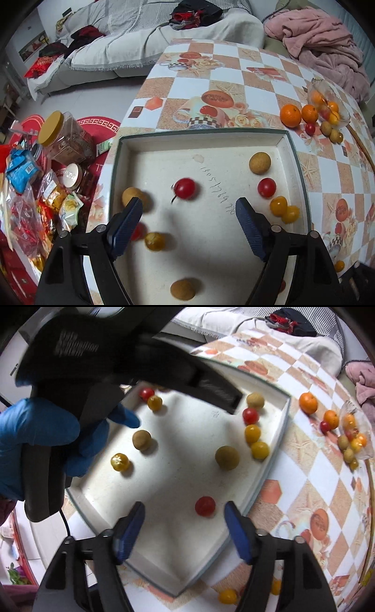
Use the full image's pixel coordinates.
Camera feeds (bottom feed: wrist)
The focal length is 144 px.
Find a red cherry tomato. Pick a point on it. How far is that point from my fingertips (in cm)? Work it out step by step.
Where the fingertips would meet: pixel (185, 507), depth ≈ 12.9 cm
Red cherry tomato: pixel (205, 506), depth ≈ 14.1 cm
Ahead = object depth - fingertip depth = 14.1 - 12.9 = 1.2 cm
Right of the fingertips ≈ 2.1 cm
Down from the fingertips ≈ 0.3 cm
Distance = √(ahead² + right² + down²) = √(1.2² + 2.1² + 0.3²) = 2.4 cm
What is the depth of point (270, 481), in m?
0.15
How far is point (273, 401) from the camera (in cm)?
17.6
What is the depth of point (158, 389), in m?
0.21
